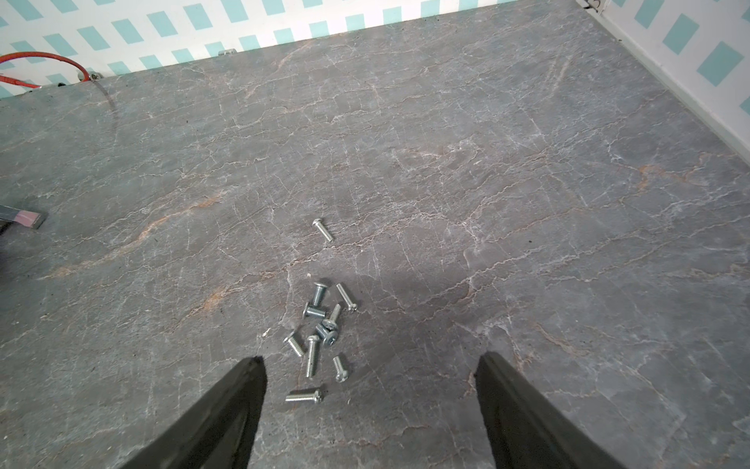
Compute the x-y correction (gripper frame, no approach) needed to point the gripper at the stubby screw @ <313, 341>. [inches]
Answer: 1.5 in left, 2.2 in down
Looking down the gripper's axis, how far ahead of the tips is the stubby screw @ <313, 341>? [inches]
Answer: 2.6 in
